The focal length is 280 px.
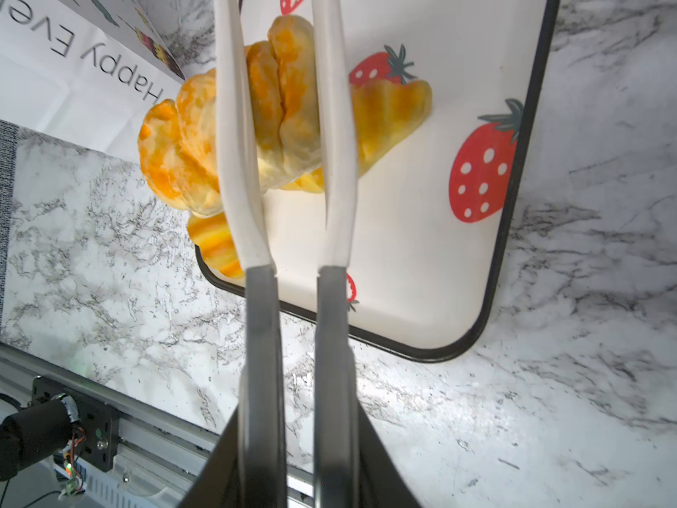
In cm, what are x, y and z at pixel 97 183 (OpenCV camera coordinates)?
(-35.1, -9.6, 36.7)

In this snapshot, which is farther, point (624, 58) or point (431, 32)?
point (431, 32)

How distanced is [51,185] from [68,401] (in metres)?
0.32

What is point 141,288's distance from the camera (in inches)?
13.01

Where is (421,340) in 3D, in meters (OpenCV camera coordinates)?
(0.060, 0.059, 0.223)

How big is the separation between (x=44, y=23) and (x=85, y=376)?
0.40 meters

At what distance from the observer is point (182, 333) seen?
30.7 centimetres

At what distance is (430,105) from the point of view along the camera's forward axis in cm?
21.9

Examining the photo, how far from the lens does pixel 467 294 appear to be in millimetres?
214

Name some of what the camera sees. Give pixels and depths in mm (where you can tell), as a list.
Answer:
- ridged roll (216,246): 234 mm
- croissant (286,110)

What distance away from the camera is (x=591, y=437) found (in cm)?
20.0

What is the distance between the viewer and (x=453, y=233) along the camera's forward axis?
0.22 metres

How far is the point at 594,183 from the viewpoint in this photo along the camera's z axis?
201mm

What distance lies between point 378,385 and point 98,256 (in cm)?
39.9

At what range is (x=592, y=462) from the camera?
19.9 centimetres

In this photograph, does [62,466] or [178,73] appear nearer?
[178,73]

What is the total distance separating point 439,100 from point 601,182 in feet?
0.37

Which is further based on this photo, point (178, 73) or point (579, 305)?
point (178, 73)
